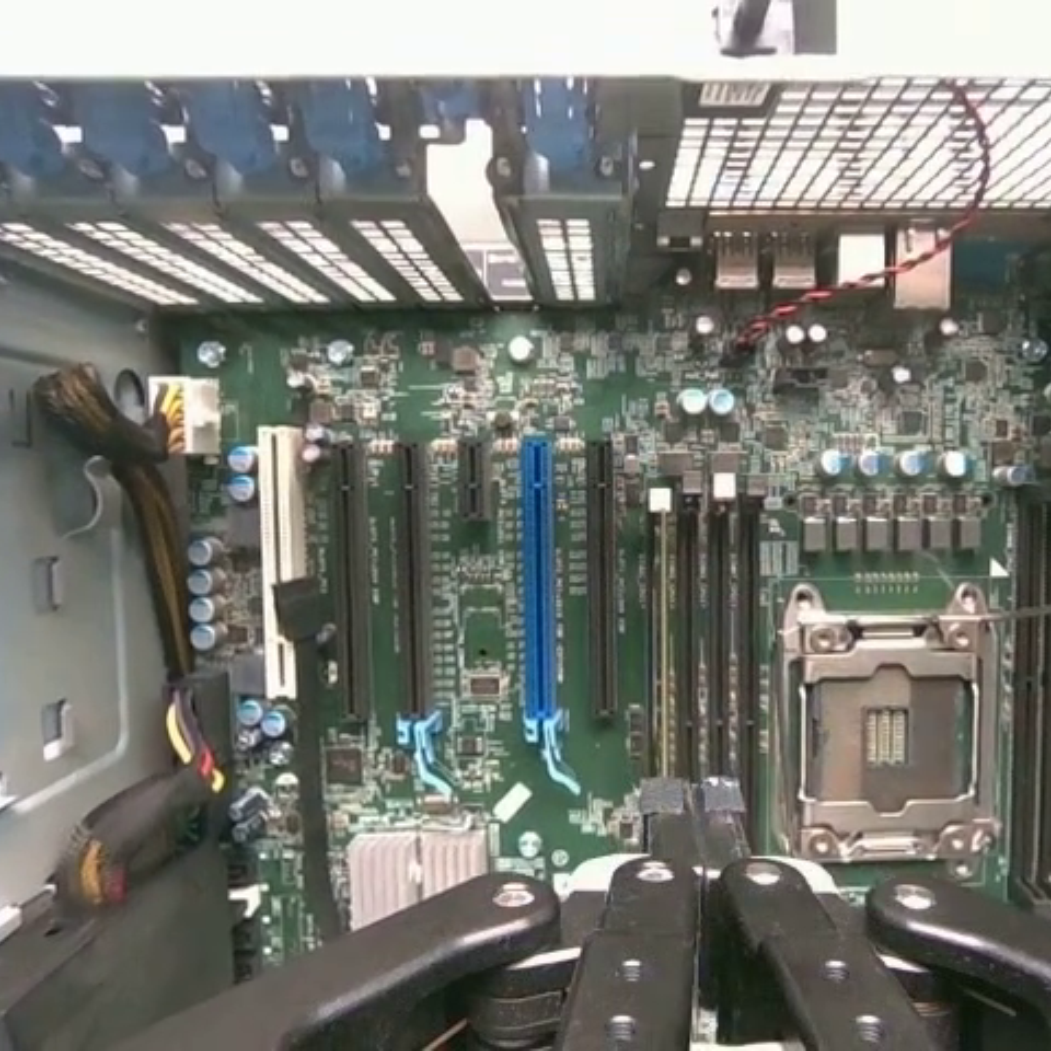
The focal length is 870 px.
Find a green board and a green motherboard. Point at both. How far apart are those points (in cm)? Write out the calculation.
Green board: pixel (436, 382), depth ≈ 28.4 cm
Green motherboard: pixel (568, 513), depth ≈ 28.8 cm
Offset across the image ≈ 6.1 cm
Depth offset = 28.8 - 28.4 = 0.4 cm
Straight-line distance = sqrt(offset across the image^2 + depth offset^2) = sqrt(6.1^2 + 0.4^2) = 6.1 cm
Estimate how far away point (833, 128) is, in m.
0.19
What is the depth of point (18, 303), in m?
0.21
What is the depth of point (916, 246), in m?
0.26
